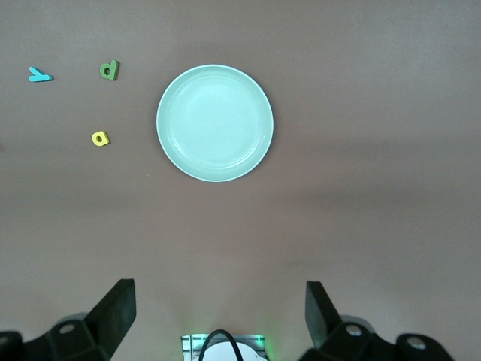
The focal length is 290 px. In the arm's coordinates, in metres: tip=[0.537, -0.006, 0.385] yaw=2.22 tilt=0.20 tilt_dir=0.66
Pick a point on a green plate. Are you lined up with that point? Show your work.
Green plate: at (216, 122)
Going straight down, the gripper lands at: (233, 149)
Error right in the picture ≈ -0.030 m
Error up in the picture ≈ 0.049 m
Picture right, in the arm's axes = (cos(yaw), sin(yaw)) = (cos(2.22), sin(2.22)) = (-0.605, 0.797)
Picture up, in the arm's axes = (-sin(yaw), cos(yaw)) = (-0.797, -0.605)
Move = error right × picture right + error up × picture up = -0.030 × (-0.605, 0.797) + 0.049 × (-0.797, -0.605) = (-0.021, -0.054) m
Goal = tip + move = (0.537, -0.006) + (-0.021, -0.054) = (0.516, -0.060) m
Length of the move = √((-0.021)² + (-0.054)²) = 0.058 m
Lined up (within 0.02 m)? 0.058 ≥ 0.02, so no
